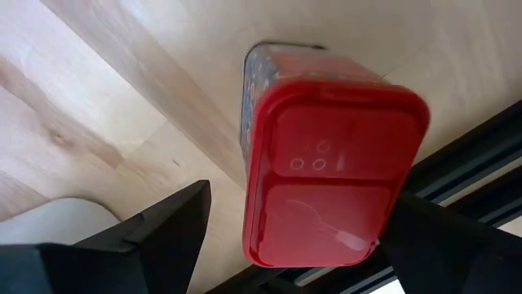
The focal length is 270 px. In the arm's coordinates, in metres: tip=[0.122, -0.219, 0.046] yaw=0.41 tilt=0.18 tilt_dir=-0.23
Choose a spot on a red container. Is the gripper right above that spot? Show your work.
Red container: at (326, 172)
Spot straight below the gripper: (287, 195)
Error right in the picture ≈ 0.003 m
Error up in the picture ≈ 0.028 m
Picture right, in the arm's axes = (cos(yaw), sin(yaw)) = (cos(0.41), sin(0.41)) = (0.917, 0.399)
Picture up, in the arm's axes = (-sin(yaw), cos(yaw)) = (-0.399, 0.917)
Move = error right × picture right + error up × picture up = 0.003 × (0.917, 0.399) + 0.028 × (-0.399, 0.917) = (-0.008, 0.027) m
Target = tip + move = (0.122, -0.219) + (-0.008, 0.027) = (0.114, -0.192) m
Length of the move = √((-0.008)² + 0.027²) = 0.028 m
Lined up (within 0.02 m)? 0.028 ≥ 0.02, so no
